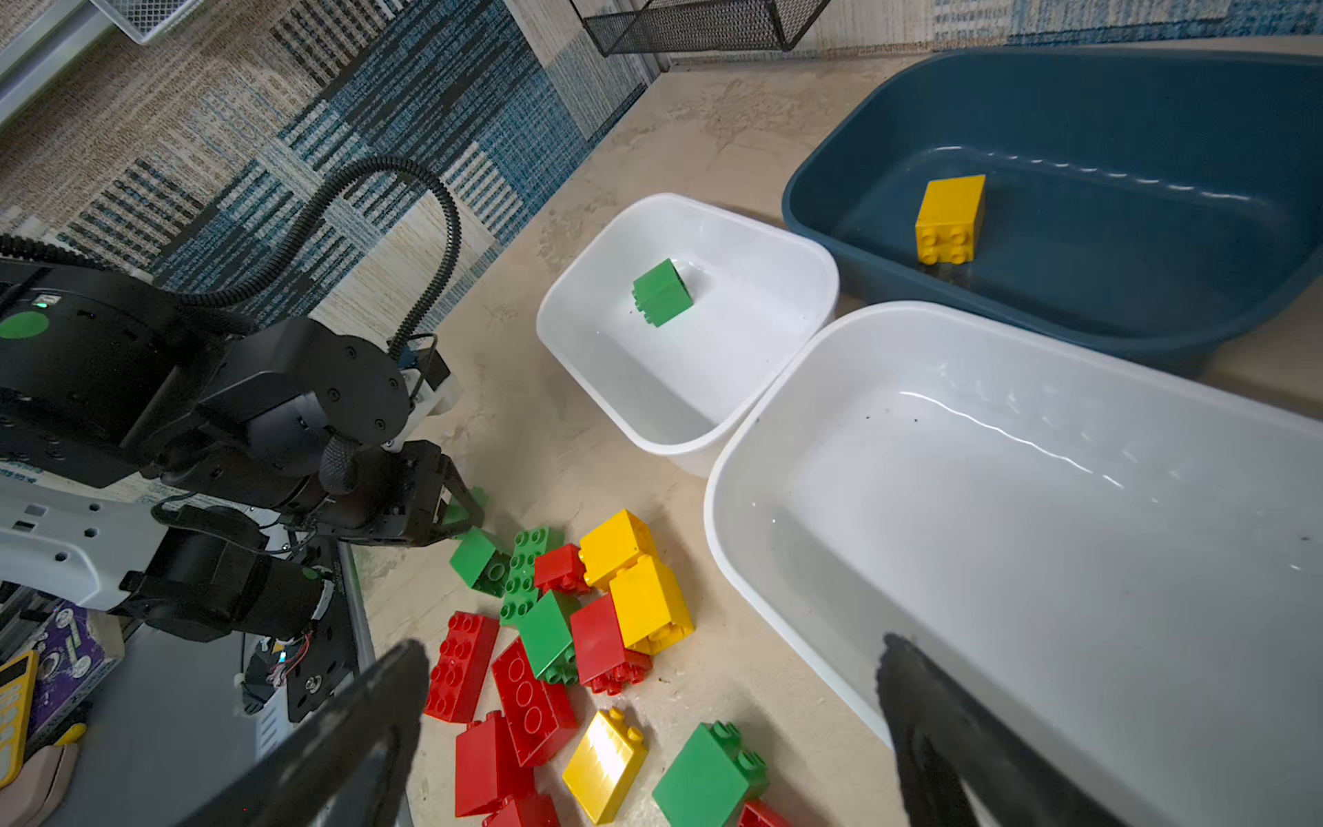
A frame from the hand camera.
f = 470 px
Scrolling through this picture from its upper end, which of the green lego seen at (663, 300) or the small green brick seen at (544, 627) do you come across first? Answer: the green lego
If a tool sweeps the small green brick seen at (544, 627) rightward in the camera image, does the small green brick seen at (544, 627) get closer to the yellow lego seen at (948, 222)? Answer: yes
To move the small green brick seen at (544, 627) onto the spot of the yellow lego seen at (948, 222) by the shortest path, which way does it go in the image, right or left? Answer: right
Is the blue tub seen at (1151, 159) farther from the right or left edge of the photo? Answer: left
